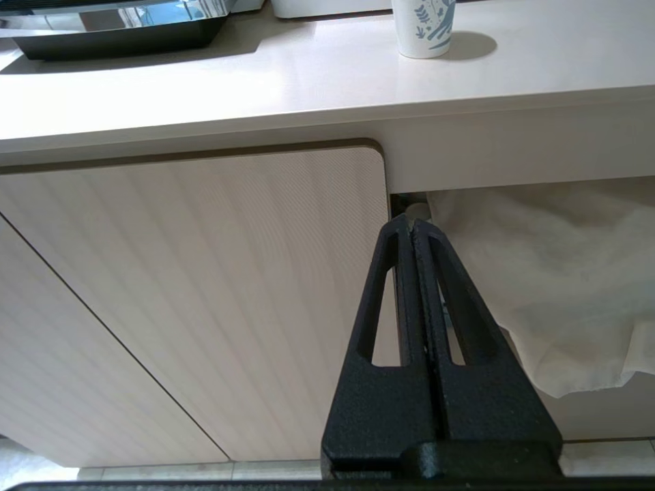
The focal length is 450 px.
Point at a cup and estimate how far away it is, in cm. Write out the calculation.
Pixel: (415, 38)
Opposite edges: (396, 29), (451, 29)
Span in the image = 451 - 396 = 55 px
Real span: about 5.3 cm
Depth = focal length * real span / span in the image = 450 * 5.3 / 55 = 43.4 cm
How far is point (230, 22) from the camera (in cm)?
56.6
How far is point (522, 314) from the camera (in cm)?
72.6
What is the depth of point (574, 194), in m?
0.71
